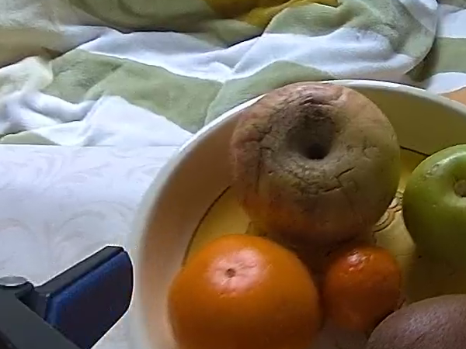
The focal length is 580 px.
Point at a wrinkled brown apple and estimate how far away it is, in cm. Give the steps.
Position in the image: (315, 151)
Endpoints: (231, 165), (399, 165)
Apparent size = 399 − 231 = 168 px
True size ≈ 6.8 cm
Distance = focal length × true size / apparent size = 580 × 6.8 / 168 = 23.5 cm
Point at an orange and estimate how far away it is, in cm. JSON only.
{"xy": [241, 302], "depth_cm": 19.7}
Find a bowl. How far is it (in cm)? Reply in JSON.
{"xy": [190, 207], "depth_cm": 26.1}
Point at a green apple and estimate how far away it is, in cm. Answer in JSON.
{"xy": [462, 196], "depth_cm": 23.3}
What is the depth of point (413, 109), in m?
0.288
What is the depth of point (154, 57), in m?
0.613
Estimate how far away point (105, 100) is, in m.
0.551
